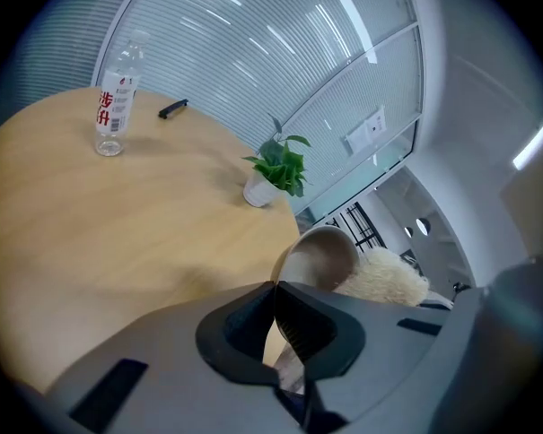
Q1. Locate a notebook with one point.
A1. Not visible

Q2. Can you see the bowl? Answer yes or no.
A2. Yes

